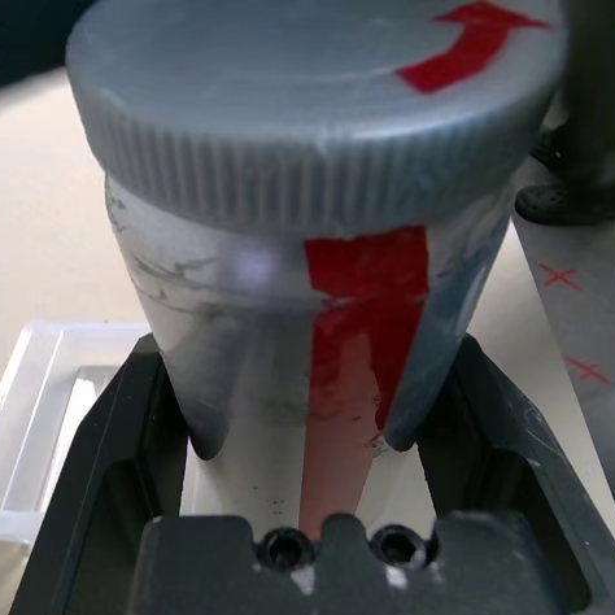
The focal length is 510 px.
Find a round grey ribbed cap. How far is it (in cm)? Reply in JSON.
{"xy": [328, 117], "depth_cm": 4.5}
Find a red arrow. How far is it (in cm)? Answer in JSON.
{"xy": [487, 22], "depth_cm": 5.4}
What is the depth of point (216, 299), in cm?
5.9
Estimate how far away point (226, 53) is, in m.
0.052
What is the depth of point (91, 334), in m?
0.236
